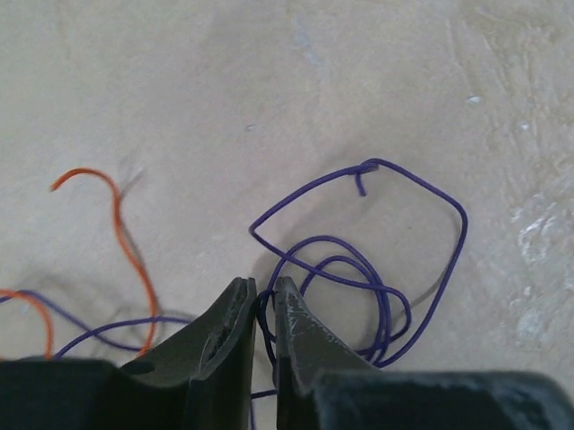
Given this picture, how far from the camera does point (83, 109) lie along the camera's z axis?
0.16 metres

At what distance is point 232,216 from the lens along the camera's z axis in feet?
0.53

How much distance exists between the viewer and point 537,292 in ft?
0.49

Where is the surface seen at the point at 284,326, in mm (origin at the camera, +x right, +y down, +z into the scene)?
(-1, 25, 97)

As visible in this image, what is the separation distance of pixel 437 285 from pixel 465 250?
16 millimetres

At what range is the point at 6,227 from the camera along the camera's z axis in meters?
0.17

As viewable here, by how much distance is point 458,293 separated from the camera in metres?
0.15

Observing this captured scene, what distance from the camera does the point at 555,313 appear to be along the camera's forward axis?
14.9 centimetres

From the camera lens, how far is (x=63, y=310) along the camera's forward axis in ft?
0.56

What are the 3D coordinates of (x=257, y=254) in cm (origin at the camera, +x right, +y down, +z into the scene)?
(-1.1, 1.5, 16.0)

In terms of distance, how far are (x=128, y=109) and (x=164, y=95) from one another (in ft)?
0.05

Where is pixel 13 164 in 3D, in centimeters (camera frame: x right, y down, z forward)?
(-11.0, -2.0, 16.9)

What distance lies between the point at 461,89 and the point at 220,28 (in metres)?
0.09

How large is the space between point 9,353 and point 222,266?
0.10m

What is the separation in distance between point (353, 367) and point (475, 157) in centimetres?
10.3

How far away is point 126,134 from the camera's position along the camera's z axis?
163 millimetres

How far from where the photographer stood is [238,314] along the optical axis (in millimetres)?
104

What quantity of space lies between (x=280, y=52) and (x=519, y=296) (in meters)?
0.12
